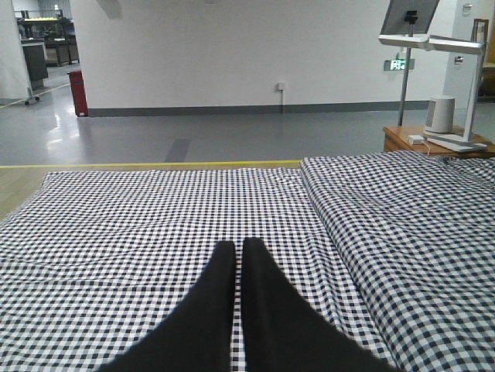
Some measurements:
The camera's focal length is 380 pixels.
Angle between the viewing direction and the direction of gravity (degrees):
67 degrees
